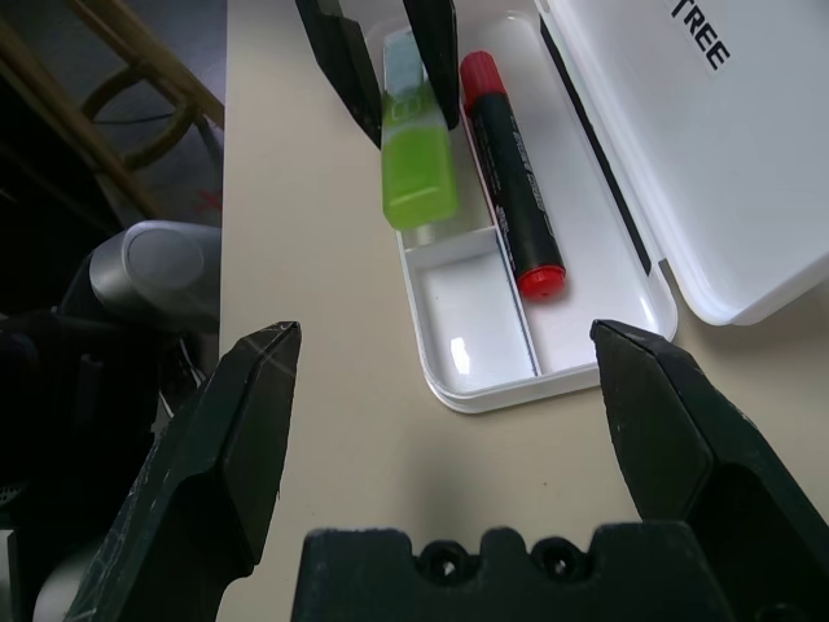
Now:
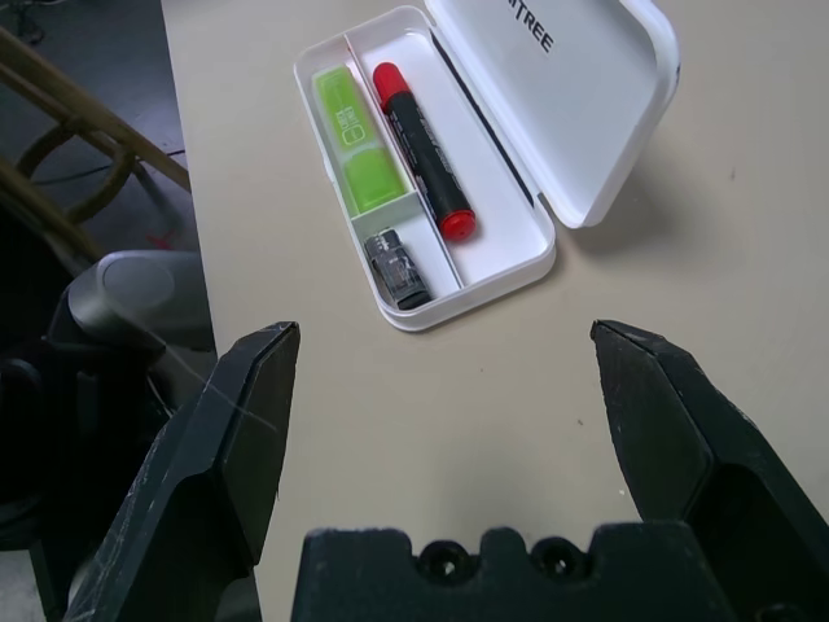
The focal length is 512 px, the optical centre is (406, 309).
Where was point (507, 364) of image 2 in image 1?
[582, 486]
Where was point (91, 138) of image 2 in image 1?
[158, 84]
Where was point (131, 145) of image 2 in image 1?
[194, 97]
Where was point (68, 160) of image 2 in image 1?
[134, 103]
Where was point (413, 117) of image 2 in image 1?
[505, 128]
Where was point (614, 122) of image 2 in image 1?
[821, 197]
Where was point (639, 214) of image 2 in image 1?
[794, 308]
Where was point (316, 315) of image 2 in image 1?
[345, 364]
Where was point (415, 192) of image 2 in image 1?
[492, 228]
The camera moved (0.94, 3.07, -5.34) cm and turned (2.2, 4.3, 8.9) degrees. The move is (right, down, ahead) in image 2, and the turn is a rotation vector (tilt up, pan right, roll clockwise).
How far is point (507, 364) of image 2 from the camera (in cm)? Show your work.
Match in image 1: (582, 486)
Lens distortion: small
Corrected for the turn = (582, 486) rotated by (-2.2, -4.3, -8.9) degrees = (568, 477)
Disparity in y = 477 − 364 = 113 px
Pixels from centre = 477 − 309 = 168 px
Depth = (focal length × move down − pixels from centre × move ahead) / disparity = (512 × 3.07 − 168 × (-5.34)) / 113 = (1571.84 − (-897.12)) / 113 = 2468.96 / 113 = 21.8 cm
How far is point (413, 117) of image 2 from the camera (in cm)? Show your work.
Match in image 1: (505, 128)
Lens distortion: small
Corrected for the turn = (505, 128) rotated by (-2.2, -4.3, -8.9) degrees = (438, 142)
Disparity in x = 438 − 413 = 25 px
Pixels from centre = 438 − 406 = 32 px
Depth = (focal length × move right − pixels from centre × move ahead) / disparity = (512 × 0.94 − 32 × (-5.34)) / 25 = (481.28 − (-170.88)) / 25 = 652.16 / 25 = 26.1 cm
